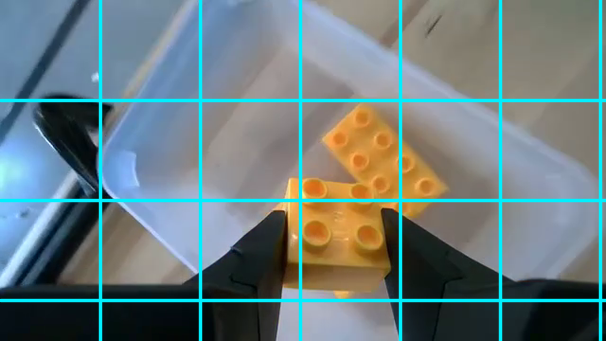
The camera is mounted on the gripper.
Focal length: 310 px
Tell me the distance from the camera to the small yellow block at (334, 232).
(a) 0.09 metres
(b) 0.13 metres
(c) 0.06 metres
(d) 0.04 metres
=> (a) 0.09 metres
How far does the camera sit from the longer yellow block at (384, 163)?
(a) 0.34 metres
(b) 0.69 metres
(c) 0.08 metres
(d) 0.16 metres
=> (d) 0.16 metres
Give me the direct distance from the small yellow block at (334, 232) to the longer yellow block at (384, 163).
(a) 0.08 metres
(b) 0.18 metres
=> (a) 0.08 metres
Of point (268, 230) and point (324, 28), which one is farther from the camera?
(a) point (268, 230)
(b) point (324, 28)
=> (b) point (324, 28)
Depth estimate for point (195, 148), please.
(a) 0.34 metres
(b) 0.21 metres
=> (b) 0.21 metres
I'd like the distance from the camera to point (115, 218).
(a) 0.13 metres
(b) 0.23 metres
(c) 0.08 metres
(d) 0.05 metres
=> (b) 0.23 metres
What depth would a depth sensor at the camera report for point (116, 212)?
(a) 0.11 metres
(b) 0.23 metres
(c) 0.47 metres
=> (b) 0.23 metres
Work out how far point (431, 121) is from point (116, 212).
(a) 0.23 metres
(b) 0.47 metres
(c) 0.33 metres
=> (a) 0.23 metres
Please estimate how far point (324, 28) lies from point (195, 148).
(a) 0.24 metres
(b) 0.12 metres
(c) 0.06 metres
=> (b) 0.12 metres
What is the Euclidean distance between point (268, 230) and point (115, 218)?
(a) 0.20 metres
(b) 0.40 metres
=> (a) 0.20 metres
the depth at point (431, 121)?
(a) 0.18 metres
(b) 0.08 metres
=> (a) 0.18 metres
